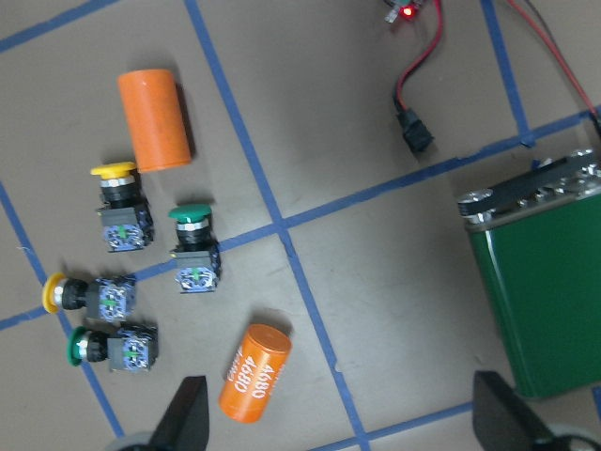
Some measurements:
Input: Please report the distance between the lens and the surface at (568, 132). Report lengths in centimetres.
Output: 39.1 centimetres
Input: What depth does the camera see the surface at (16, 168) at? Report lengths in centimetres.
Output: 41.5 centimetres
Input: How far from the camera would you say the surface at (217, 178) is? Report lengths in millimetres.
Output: 411 millimetres
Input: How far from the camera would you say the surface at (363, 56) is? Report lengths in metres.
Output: 0.385 metres
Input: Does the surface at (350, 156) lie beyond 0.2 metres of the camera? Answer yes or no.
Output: yes
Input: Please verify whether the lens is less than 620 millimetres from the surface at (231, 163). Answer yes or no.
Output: yes
